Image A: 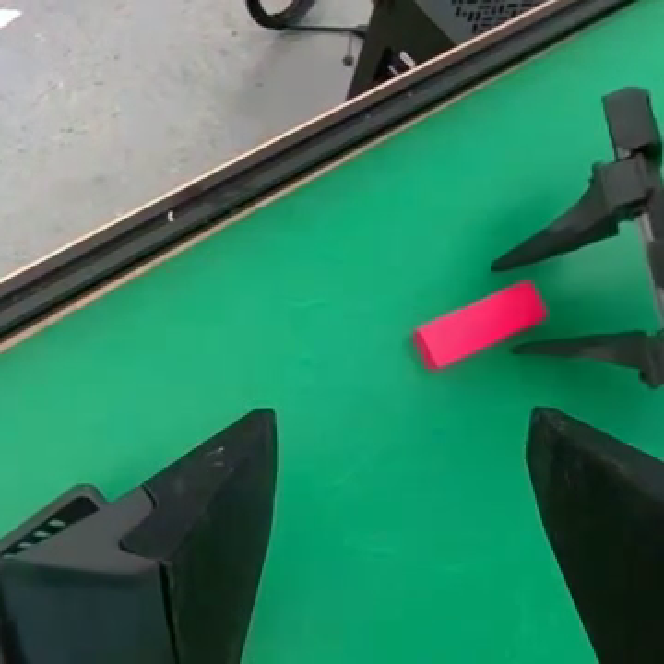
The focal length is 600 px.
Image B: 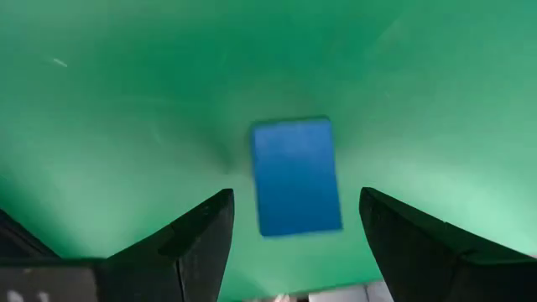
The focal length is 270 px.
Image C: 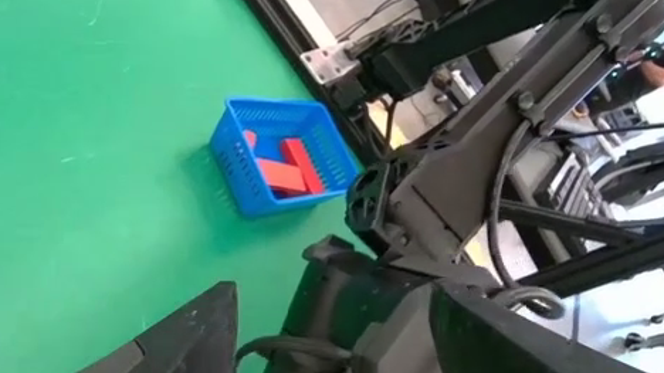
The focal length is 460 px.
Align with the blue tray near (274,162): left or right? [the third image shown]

left

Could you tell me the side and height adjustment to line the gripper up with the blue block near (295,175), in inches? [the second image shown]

0.1 to the left, then 0.6 up

